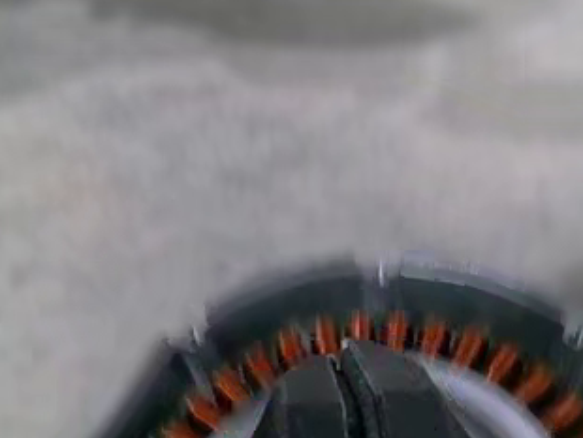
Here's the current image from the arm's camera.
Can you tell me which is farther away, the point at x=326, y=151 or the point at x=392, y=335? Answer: The farther one is the point at x=326, y=151.
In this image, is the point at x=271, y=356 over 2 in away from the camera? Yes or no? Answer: yes
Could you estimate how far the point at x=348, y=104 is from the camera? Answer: That's 7.6 in.
